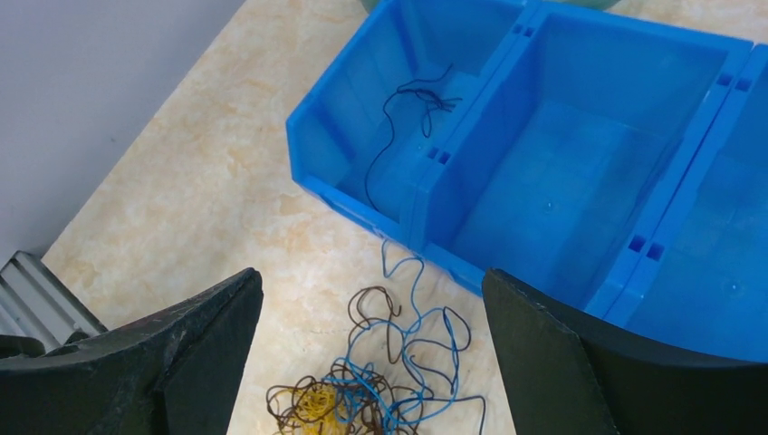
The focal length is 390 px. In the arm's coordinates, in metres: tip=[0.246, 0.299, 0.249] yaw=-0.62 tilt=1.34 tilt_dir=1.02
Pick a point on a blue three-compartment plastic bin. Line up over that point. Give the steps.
Blue three-compartment plastic bin: pixel (503, 136)
Going straight down, the gripper lands at: (453, 354)
Gap right in the picture ≈ 0.068 m
Gap up in the picture ≈ 0.189 m
Picture right, in the arm's axes = (cos(yaw), sin(yaw)) = (cos(-0.62), sin(-0.62)) = (0.814, -0.581)
Picture up, in the arm's axes = (-sin(yaw), cos(yaw)) = (0.581, 0.814)
Move = gap right · picture right + gap up · picture up = 0.068 · (0.814, -0.581) + 0.189 · (0.581, 0.814) = (0.165, 0.114) m
Target = tip + move = (0.246, 0.299) + (0.165, 0.114) = (0.411, 0.413) m
Distance to move = √(0.165² + 0.114²) = 0.201 m
Lined up before moving (within 0.02 m)? 0.201 ≥ 0.02, so no
